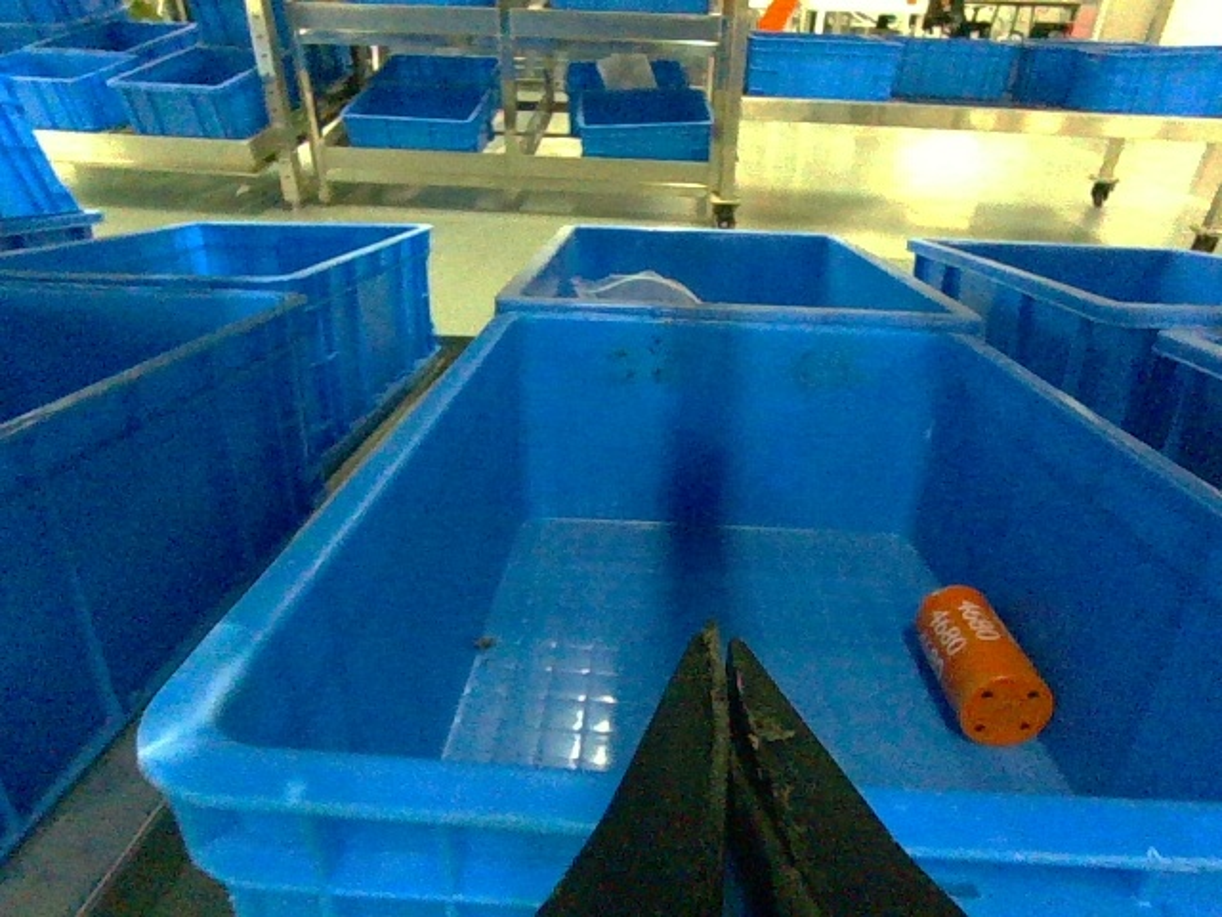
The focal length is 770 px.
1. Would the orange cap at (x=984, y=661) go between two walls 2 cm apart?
no
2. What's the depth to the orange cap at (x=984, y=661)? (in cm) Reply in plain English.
Seen from the camera, the orange cap at (x=984, y=661) lies at a depth of 38.0 cm.
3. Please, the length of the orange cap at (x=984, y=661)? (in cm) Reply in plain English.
The longest measurement of the orange cap at (x=984, y=661) is around 8.8 cm.
